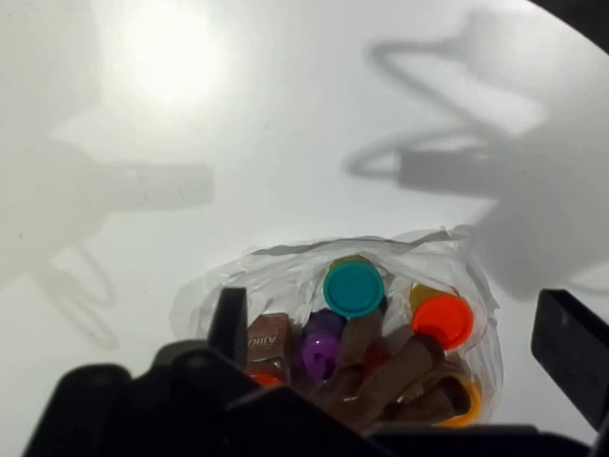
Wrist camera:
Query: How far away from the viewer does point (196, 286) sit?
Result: 51.4 centimetres
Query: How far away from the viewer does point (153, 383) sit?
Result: 11.4 centimetres
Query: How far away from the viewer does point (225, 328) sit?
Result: 13.0 centimetres
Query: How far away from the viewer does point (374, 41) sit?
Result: 44.5 centimetres
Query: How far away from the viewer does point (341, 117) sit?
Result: 46.4 centimetres
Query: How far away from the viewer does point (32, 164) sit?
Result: 48.2 centimetres
